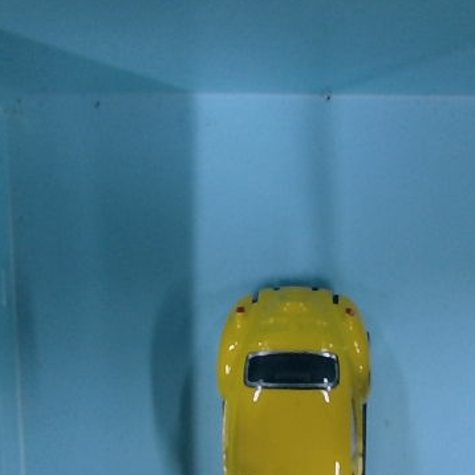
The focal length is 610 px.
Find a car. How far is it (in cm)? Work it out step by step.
Position in the image: (295, 344)
Endpoints: (223, 447), (364, 447)
Size in the image = 364 - 223 = 141 px
Physical size: about 4.1 cm
Distance = focal length * physical size / size in the image = 610 * 4.1 / 141 = 17.7 cm
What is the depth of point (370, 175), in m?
0.197
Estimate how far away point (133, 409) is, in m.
0.205
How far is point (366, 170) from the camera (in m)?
0.197
